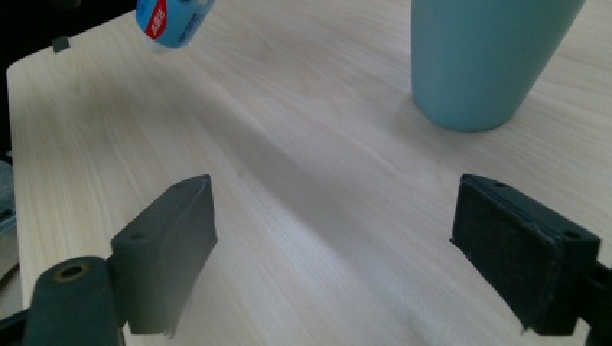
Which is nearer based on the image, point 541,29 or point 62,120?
point 541,29

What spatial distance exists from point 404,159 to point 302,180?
69mm

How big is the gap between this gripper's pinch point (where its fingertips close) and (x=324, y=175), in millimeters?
99

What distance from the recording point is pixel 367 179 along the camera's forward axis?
7.97 inches

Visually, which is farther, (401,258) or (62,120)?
(62,120)

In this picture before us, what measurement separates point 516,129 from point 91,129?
0.35 meters

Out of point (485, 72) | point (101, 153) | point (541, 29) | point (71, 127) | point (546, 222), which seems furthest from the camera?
point (71, 127)

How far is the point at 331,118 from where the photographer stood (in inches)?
9.62

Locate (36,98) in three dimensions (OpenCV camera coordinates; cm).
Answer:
(-30.1, -8.3, 34.9)

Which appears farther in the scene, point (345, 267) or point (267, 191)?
point (267, 191)

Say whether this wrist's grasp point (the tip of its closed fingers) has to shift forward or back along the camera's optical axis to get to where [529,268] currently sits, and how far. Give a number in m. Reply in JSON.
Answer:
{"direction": "back", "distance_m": 0.046}

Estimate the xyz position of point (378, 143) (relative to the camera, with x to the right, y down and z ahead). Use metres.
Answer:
(0.051, -0.020, 0.220)

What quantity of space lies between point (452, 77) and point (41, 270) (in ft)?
0.93

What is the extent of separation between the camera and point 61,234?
8.56 inches

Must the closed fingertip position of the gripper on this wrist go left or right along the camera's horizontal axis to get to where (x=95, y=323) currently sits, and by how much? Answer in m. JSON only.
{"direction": "left", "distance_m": 0.040}

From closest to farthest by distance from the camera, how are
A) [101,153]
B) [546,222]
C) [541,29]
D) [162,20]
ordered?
[546,222], [541,29], [162,20], [101,153]

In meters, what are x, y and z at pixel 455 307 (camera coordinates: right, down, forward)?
(0.071, 0.064, 0.148)

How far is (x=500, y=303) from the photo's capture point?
0.478ft

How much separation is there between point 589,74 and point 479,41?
0.455 ft

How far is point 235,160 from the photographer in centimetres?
23.4

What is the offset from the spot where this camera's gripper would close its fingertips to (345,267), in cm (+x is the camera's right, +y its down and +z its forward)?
(1.3, 4.5, 5.6)

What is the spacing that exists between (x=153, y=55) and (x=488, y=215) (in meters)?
0.40

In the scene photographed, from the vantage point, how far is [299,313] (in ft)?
0.52

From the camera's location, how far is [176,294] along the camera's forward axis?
2.73 inches

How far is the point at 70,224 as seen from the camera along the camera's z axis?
22.2cm

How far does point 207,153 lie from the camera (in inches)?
9.63
